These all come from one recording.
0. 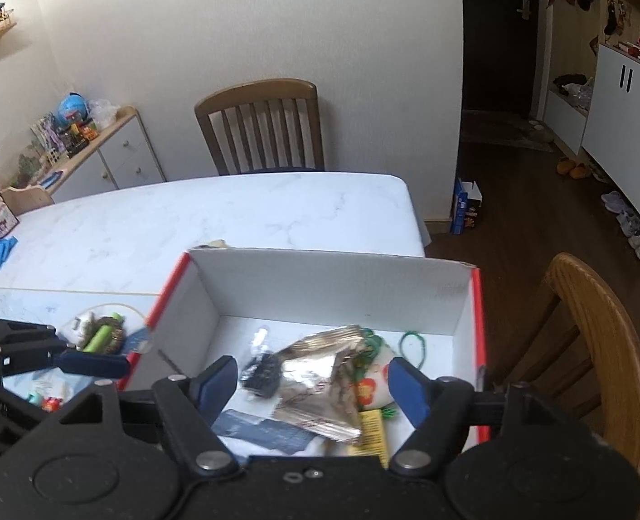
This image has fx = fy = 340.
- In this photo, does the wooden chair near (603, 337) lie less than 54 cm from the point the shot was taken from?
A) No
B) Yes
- B
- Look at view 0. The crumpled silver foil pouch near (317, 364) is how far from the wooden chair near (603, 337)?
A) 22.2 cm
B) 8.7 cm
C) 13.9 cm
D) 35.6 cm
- D
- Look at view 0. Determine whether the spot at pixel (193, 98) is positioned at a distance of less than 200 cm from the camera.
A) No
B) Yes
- B
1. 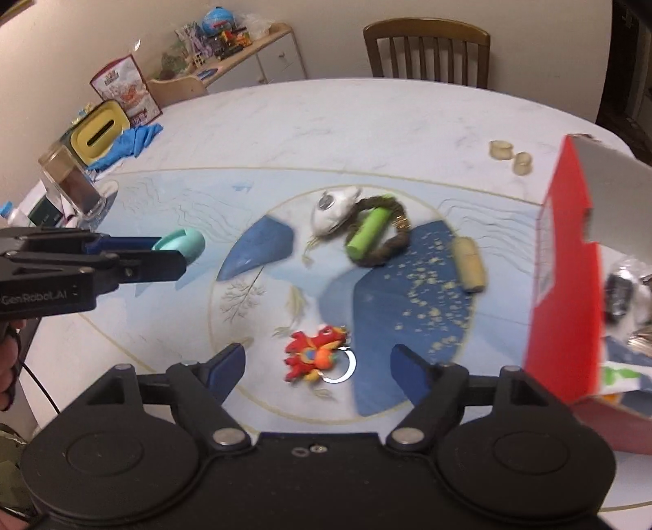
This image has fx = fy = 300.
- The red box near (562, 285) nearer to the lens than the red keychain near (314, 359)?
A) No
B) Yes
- B
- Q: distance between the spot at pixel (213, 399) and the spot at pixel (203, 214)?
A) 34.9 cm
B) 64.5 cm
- A
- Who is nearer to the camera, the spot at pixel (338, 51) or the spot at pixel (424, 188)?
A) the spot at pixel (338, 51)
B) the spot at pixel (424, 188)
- B
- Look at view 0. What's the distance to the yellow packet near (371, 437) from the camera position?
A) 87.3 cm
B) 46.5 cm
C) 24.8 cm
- C
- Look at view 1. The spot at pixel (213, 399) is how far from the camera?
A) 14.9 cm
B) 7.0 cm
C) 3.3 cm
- B
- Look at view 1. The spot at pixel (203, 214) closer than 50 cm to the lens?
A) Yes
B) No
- A
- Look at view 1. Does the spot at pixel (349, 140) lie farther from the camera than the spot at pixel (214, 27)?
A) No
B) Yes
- A
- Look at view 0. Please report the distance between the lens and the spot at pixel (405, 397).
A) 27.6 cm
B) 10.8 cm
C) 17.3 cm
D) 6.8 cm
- B
